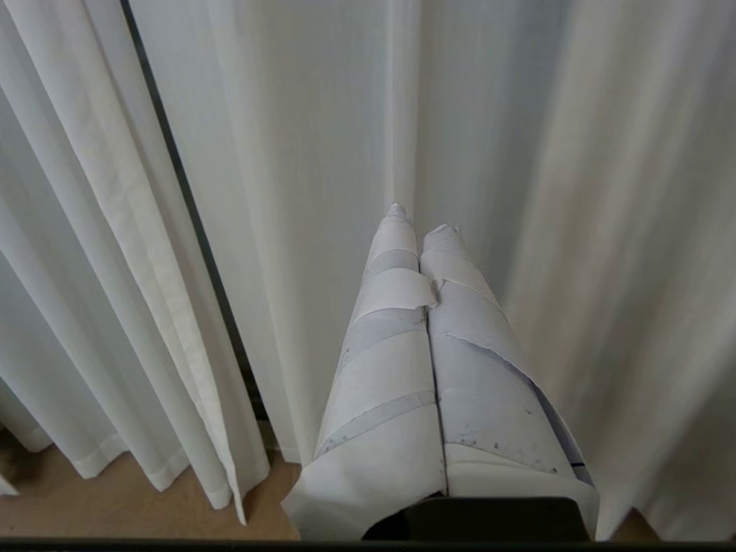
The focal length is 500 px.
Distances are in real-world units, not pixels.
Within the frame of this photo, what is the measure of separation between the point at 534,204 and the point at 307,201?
0.313 metres

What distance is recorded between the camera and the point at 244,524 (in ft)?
3.656

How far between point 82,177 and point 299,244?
28.9cm

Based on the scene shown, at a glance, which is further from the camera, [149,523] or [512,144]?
[149,523]

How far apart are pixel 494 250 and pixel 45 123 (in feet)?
1.999

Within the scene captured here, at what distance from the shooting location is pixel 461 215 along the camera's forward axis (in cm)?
70.5

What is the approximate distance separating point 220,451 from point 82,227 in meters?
0.524

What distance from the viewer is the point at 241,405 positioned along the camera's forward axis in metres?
1.013

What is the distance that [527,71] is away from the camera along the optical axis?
1.852 feet

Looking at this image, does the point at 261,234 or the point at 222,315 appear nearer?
the point at 261,234

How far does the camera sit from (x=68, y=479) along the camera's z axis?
1.199m

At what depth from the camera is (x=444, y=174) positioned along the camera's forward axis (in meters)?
0.666

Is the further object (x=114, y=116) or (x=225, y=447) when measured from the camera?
(x=225, y=447)

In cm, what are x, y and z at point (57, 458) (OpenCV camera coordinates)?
(-78.7, 46.3, 123.6)

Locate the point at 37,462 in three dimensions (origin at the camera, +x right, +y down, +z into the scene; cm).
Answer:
(-83.7, 47.3, 123.6)

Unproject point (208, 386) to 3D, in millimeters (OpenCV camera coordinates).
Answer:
(-284, 196, 875)

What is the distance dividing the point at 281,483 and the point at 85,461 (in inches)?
18.17

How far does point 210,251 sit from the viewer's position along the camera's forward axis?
32.82 inches

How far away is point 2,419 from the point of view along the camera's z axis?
113.8cm

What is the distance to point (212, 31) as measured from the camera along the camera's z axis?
0.528m

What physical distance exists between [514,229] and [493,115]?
0.177 meters
